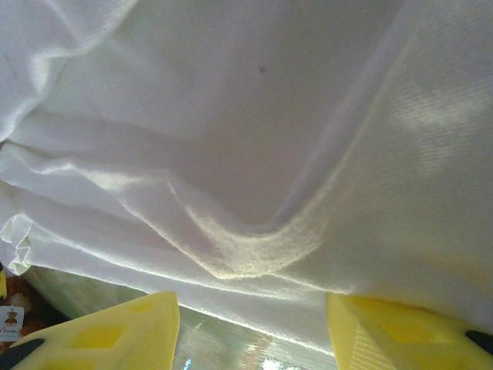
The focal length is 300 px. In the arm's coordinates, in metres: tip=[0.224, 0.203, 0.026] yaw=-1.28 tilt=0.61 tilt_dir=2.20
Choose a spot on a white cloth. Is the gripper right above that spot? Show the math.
White cloth: at (254, 177)
Spot straight below the gripper: (273, 276)
Offset right in the picture: about -0.013 m
Offset up in the picture: about 0.030 m
Picture right, in the arm's axes = (cos(yaw), sin(yaw)) = (cos(-1.28), sin(-1.28)) = (0.287, -0.958)
Picture up, in the arm's axes = (-sin(yaw), cos(yaw)) = (0.958, 0.287)
Move = offset right * picture right + offset up * picture up = -0.013 * (0.287, -0.958) + 0.030 * (0.958, 0.287) = (0.025, 0.021) m
New position = tip + move = (0.224, 0.203) + (0.025, 0.021) = (0.249, 0.224) m
Length of the move = sqrt(0.025^2 + 0.021^2) = 0.033 m
Lined up (within 0.02 m)? 0.033 >= 0.02, so no
